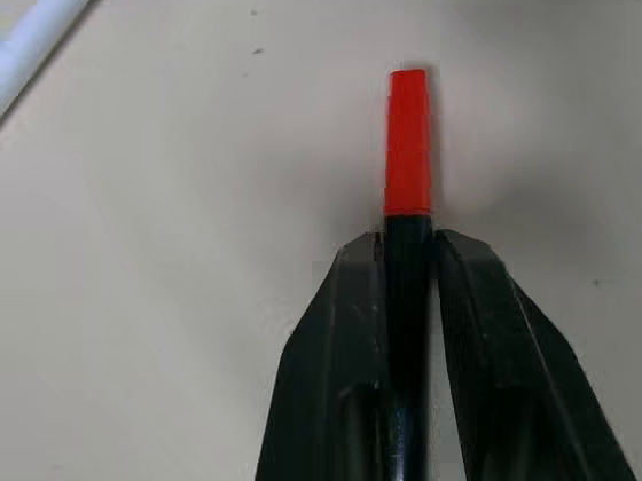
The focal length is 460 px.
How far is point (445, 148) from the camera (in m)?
0.11
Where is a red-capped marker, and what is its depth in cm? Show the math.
Location: (408, 143)
Endpoints: (385, 143), (430, 143)
Apparent size = 430 − 385 = 45 px
Physical size ≈ 1.0 cm
Depth = focal length × physical size ÷ apparent size = 460 × 1.0 ÷ 45 = 10.2 cm
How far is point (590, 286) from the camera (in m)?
0.10
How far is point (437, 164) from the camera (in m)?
0.10
